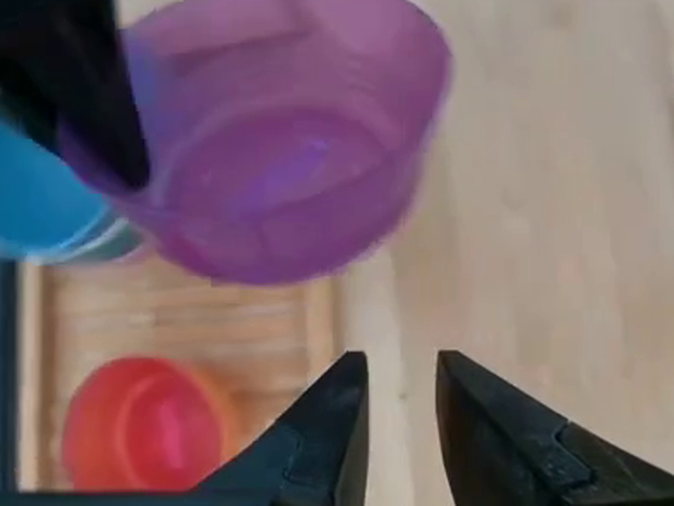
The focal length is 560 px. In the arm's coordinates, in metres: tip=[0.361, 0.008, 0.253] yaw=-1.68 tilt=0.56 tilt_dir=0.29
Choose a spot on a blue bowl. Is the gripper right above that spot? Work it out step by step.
Blue bowl: pixel (18, 194)
Where the gripper would land: (465, 383)
Offset right in the image ~ -0.273 m
Offset up in the image ~ 0.118 m
Image right, in the arm's axes = (cos(yaw), sin(yaw)) = (cos(-1.68), sin(-1.68)) = (-0.109, -0.994)
Image up, in the arm's axes = (-sin(yaw), cos(yaw)) = (0.994, -0.109)
Move = offset right * image right + offset up * image up = -0.273 * (-0.109, -0.994) + 0.118 * (0.994, -0.109) = (0.147, 0.259) m
New position = tip + move = (0.361, 0.008) + (0.147, 0.259) = (0.508, 0.267) m
Length of the move = sqrt(0.147**2 + 0.259**2) = 0.298 m
Lined up (within 0.02 m)? 0.298 >= 0.02, so no
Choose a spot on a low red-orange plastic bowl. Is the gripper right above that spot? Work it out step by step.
Low red-orange plastic bowl: pixel (151, 417)
Where the gripper would land: (465, 383)
Offset right in the image ~ -0.222 m
Offset up in the image ~ -0.025 m
Image right, in the arm's axes = (cos(yaw), sin(yaw)) = (cos(-1.68), sin(-1.68)) = (-0.109, -0.994)
Image up, in the arm's axes = (-sin(yaw), cos(yaw)) = (0.994, -0.109)
Move = offset right * image right + offset up * image up = -0.222 * (-0.109, -0.994) + (-0.025) * (0.994, -0.109) = (-0.001, 0.223) m
New position = tip + move = (0.361, 0.008) + (-0.001, 0.223) = (0.360, 0.231) m
Length of the move = sqrt((-0.001)**2 + 0.223**2) = 0.223 m
Lined up (within 0.02 m)? 0.223 >= 0.02, so no
